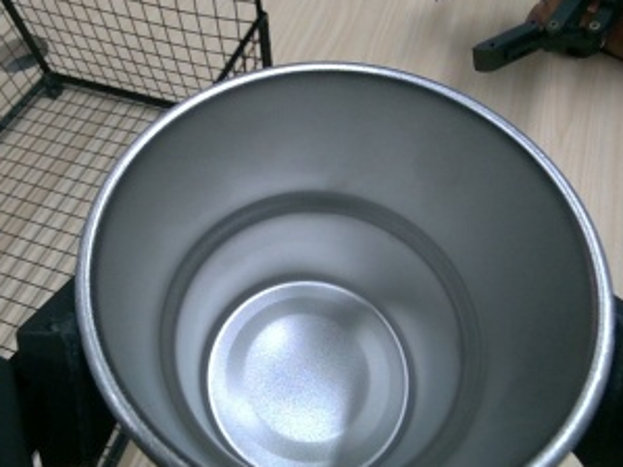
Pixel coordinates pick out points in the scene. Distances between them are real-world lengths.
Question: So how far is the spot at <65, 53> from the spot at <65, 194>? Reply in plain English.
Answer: The spot at <65, 53> and the spot at <65, 194> sit about 16.6 cm from each other.

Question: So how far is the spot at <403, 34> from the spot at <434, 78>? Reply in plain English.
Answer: The spot at <403, 34> and the spot at <434, 78> sit about 6.0 cm from each other.

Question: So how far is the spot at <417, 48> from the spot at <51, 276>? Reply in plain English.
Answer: The spot at <417, 48> and the spot at <51, 276> sit about 33.9 cm from each other.

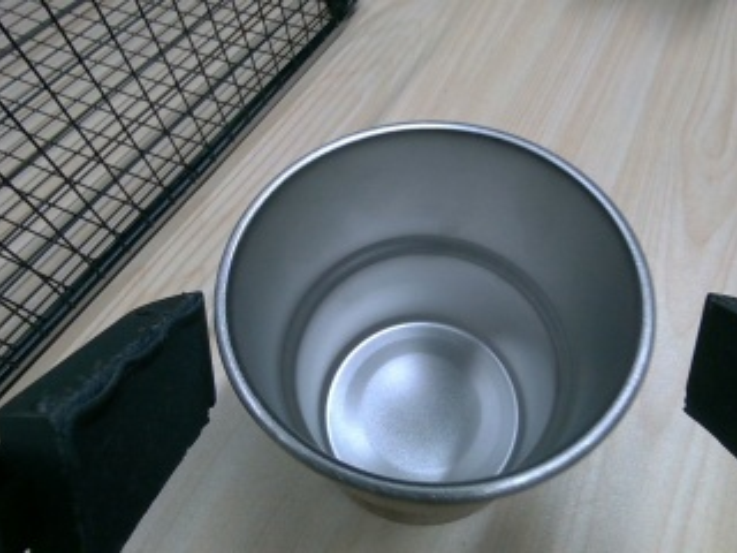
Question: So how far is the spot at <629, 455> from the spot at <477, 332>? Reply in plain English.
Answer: The spot at <629, 455> and the spot at <477, 332> sit about 6.0 cm from each other.

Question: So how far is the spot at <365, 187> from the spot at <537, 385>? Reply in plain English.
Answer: The spot at <365, 187> and the spot at <537, 385> sit about 7.3 cm from each other.

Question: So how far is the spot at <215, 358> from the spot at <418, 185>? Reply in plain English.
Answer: The spot at <215, 358> and the spot at <418, 185> sit about 9.8 cm from each other.

